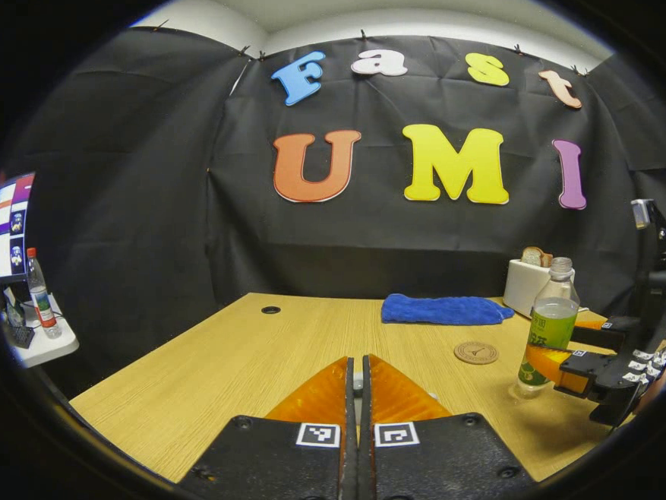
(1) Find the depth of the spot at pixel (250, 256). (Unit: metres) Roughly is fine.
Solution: It's 0.86 m away.
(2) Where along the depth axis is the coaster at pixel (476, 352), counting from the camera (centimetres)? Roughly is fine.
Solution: Roughly 36 cm from the viewpoint.
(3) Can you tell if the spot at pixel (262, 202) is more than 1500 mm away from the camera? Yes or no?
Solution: no
